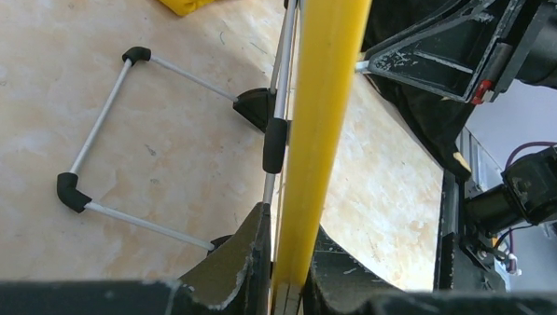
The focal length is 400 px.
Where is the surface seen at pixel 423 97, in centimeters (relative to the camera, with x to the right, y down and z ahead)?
(22.7, -9.4, 63.0)

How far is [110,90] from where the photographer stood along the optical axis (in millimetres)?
301

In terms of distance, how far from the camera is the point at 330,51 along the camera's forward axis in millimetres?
51

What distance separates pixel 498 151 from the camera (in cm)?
87.2

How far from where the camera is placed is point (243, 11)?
19.36 inches

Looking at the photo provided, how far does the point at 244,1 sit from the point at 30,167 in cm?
35.5

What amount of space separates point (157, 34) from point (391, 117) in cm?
39.2

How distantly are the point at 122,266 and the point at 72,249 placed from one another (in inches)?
1.18

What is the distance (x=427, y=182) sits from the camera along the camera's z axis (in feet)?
1.949

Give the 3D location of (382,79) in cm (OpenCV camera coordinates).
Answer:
(16.8, -12.5, 64.8)

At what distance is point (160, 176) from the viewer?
29.1 centimetres

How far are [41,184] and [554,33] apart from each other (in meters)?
0.359

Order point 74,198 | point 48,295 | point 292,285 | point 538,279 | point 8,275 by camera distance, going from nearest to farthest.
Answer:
1. point 48,295
2. point 292,285
3. point 8,275
4. point 74,198
5. point 538,279

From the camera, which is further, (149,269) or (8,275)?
(149,269)

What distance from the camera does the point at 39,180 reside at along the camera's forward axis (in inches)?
9.21

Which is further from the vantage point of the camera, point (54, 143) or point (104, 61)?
point (104, 61)

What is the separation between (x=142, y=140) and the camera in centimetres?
29.8

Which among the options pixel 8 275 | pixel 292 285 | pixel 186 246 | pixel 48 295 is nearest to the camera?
pixel 48 295

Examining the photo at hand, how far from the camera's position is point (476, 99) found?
0.310 metres

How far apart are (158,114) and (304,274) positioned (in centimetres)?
26.4

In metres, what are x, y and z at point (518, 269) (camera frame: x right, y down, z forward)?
(0.379, 0.178, 0.628)

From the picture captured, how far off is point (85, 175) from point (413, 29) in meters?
0.260

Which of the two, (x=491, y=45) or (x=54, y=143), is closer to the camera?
(x=54, y=143)
